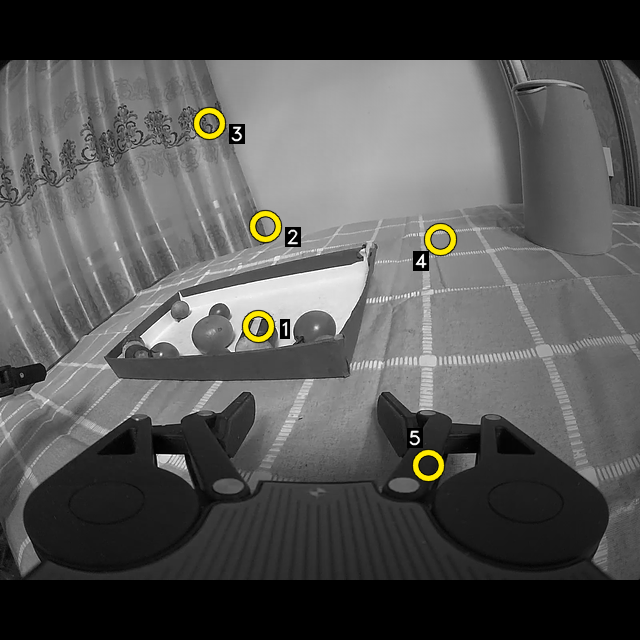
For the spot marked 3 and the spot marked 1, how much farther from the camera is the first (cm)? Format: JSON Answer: {"estimate_cm": 89.7}
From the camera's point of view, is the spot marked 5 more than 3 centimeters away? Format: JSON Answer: {"estimate": true}
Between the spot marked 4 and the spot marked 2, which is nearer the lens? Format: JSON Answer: {"estimate": "spot marked 4"}
